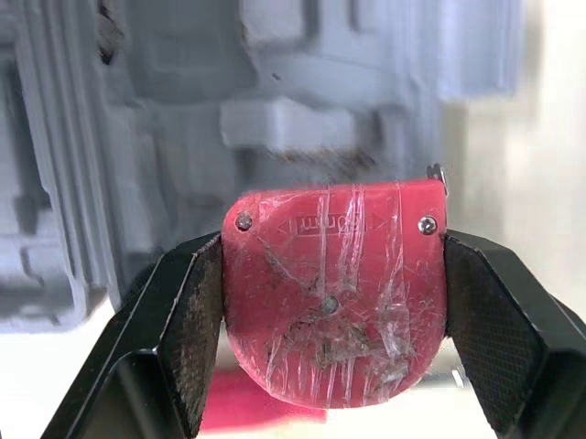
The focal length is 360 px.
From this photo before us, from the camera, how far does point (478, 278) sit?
7.2 centimetres

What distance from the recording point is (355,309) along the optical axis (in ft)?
0.281

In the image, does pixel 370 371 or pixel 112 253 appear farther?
pixel 112 253

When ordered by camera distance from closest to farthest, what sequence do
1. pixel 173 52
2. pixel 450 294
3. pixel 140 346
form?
pixel 140 346 < pixel 450 294 < pixel 173 52

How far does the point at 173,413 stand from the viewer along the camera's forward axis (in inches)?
2.40

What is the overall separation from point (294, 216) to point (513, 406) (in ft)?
0.186

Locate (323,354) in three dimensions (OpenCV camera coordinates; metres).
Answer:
(0.007, 0.033, 0.087)

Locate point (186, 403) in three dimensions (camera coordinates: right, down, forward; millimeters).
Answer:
(-19, 33, 64)

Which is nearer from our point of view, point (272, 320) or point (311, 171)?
point (272, 320)

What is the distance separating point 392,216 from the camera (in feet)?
0.282

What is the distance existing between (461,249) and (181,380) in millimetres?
63

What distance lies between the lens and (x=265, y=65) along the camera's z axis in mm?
121

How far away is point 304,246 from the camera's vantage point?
8.6cm

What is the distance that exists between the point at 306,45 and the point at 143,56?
0.180 ft

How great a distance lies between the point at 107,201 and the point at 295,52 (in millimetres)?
81

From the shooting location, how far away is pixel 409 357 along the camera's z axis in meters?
0.086

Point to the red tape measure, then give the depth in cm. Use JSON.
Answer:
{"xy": [334, 292], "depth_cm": 8.6}

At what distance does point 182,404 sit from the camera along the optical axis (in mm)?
62
